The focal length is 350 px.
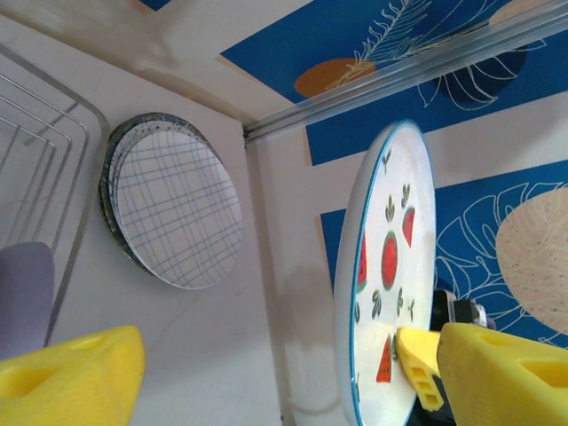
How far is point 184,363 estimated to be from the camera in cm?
53.5

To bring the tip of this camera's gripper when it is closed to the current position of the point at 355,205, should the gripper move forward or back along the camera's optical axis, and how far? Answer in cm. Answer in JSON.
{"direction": "forward", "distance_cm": 7.2}

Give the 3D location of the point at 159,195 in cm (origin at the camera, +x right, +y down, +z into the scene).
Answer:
(-18.7, -2.5, 52.0)

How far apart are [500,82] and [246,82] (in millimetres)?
458

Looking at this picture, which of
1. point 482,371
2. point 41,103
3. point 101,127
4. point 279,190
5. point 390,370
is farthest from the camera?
point 279,190

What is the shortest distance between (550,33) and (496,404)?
2.381 ft

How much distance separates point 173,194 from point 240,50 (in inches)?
10.13

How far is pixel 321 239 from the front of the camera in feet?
2.530

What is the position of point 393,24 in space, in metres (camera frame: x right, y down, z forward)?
(0.175, -0.302, 0.555)

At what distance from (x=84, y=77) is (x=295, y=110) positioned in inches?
16.98

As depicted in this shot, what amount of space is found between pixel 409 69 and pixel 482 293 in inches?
17.13

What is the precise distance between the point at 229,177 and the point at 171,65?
23.9 cm

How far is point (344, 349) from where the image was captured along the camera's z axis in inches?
6.14

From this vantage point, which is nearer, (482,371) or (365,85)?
(482,371)

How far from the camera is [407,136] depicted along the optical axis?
23.7 cm

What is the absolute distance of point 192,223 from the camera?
56.2cm

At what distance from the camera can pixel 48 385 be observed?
6.4 cm

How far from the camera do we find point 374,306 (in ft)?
0.721

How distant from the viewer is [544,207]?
0.571 m

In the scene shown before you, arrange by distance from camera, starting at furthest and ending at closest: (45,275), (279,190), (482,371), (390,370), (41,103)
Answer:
(279,190), (41,103), (390,370), (45,275), (482,371)

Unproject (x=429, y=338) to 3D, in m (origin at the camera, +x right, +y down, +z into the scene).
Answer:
(0.111, 0.096, 0.265)

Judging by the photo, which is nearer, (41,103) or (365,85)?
(41,103)

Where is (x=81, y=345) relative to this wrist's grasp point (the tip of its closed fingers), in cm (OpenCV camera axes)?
(-4.8, -0.4, -1.4)

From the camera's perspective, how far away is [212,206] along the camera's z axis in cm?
61.1

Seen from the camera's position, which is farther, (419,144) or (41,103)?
(41,103)

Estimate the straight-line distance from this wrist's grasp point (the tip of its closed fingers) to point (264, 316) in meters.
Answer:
0.666

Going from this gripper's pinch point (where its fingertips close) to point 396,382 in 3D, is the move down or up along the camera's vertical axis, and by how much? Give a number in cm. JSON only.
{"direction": "down", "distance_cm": 9.1}
